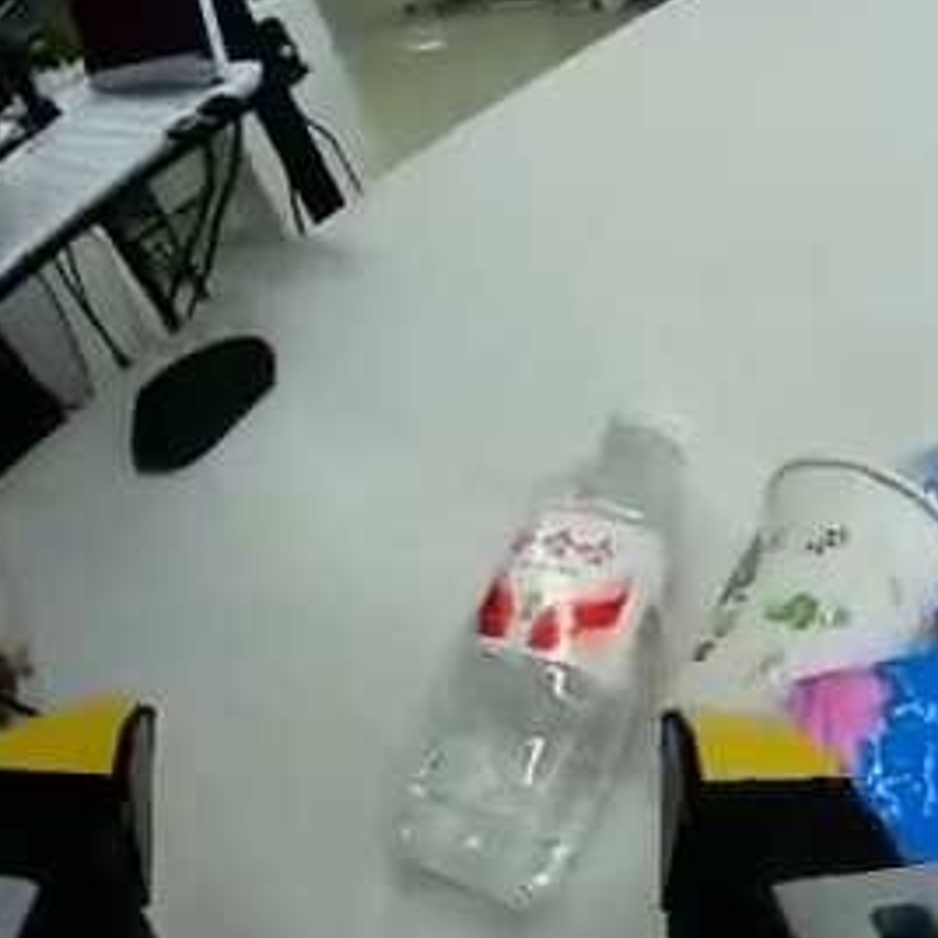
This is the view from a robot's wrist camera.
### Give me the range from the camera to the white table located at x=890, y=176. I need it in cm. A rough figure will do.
36 centimetres.

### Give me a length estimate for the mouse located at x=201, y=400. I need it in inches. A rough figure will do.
4 inches.

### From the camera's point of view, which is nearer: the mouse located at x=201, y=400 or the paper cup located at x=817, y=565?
The paper cup.

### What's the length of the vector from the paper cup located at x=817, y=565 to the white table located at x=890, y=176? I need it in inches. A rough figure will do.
13 inches.

